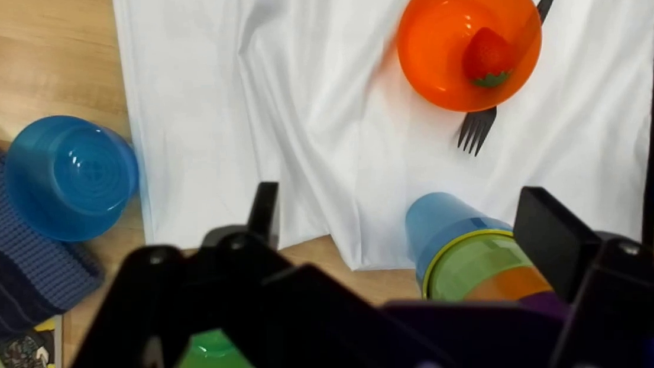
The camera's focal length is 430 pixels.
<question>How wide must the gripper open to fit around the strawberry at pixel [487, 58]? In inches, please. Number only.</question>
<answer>1.7</answer>
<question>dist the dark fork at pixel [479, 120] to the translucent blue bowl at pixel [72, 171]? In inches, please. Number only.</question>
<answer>16.2</answer>
